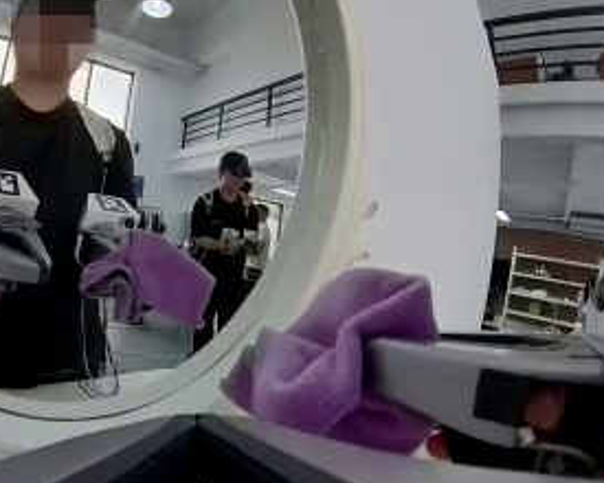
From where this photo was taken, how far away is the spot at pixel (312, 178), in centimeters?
38.2 centimeters
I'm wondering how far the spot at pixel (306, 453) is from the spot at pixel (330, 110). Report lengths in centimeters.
36.7 centimeters
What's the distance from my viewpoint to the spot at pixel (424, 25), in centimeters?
59.3 centimeters
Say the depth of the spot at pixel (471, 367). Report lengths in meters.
0.123 meters
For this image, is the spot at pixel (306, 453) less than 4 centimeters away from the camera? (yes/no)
no
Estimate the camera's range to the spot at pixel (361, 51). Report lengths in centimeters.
38.4 centimeters
